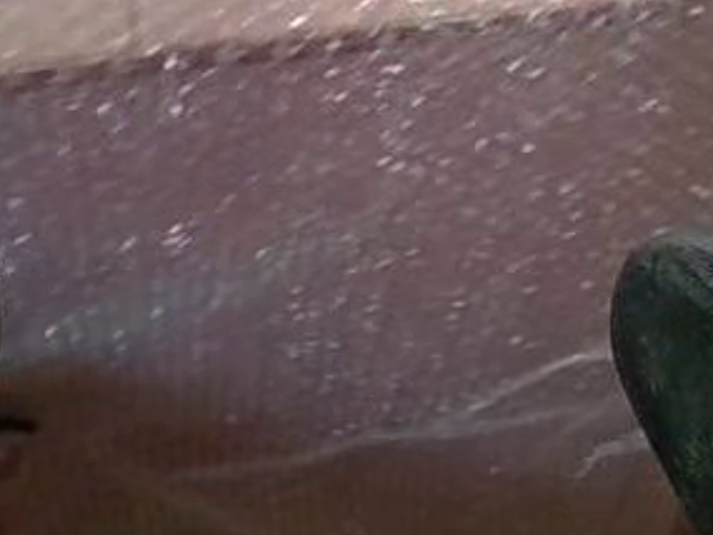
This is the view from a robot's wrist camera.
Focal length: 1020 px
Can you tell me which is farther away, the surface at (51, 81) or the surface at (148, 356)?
The surface at (148, 356)
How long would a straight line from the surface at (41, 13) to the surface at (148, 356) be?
Roughly 19.4 cm
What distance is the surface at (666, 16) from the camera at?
Roughly 39.1 cm
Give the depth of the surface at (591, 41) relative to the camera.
Roughly 39.3 cm
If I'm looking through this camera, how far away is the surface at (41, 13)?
Roughly 32.1 cm
